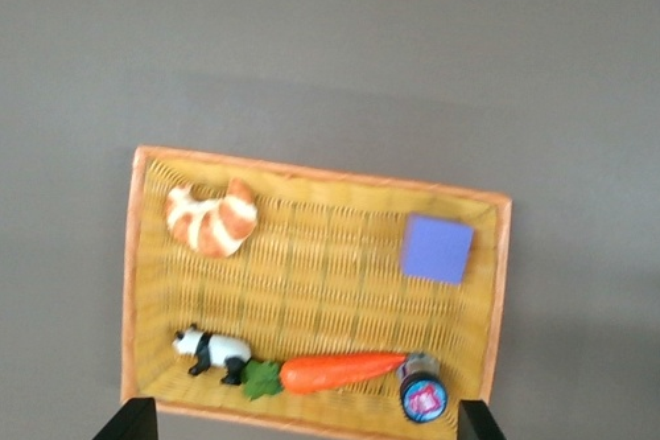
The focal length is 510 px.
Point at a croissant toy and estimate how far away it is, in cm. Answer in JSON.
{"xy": [213, 225], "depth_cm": 54.8}
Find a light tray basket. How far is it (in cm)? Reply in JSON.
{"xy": [316, 284], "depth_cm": 59.5}
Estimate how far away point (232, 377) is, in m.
0.582
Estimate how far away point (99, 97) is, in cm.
58.9
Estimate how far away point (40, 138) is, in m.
0.596
